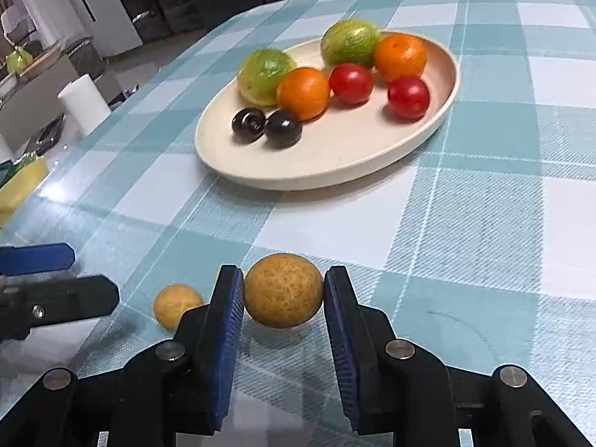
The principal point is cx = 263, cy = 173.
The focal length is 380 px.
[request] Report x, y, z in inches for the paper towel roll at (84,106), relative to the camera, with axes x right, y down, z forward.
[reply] (-14.3, -5.9, 24.4)
